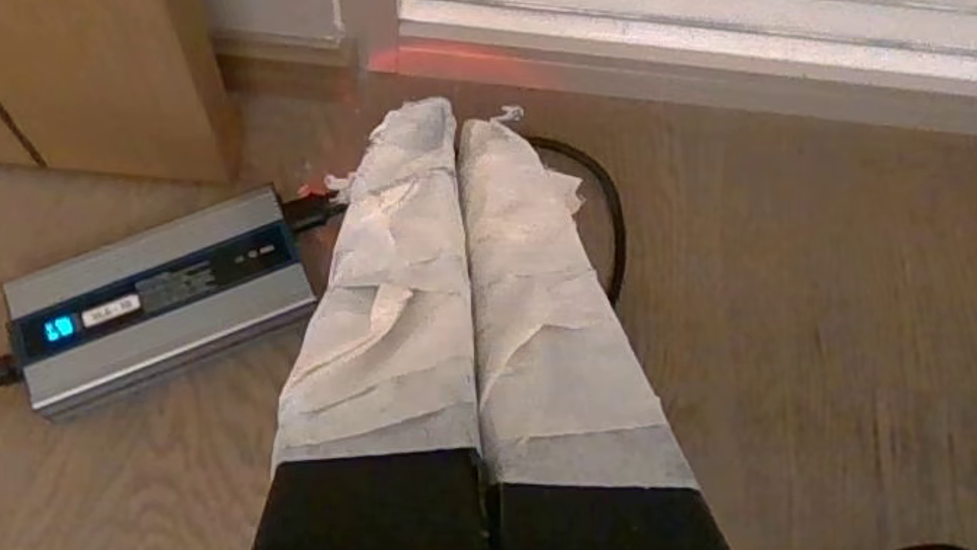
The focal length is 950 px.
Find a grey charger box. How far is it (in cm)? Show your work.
Location: (125, 313)
Opposite edges: (16, 357), (296, 251)
Size in pixels = sqrt((296 - 16)^2 + (357 - 251)^2) = 299 px
True size ≈ 20.7 cm
Distance = focal length * true size / size in pixels = 950 * 20.7 / 299 = 65.8 cm
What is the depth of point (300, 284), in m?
0.673
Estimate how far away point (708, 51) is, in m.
0.729
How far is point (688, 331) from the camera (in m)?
0.703
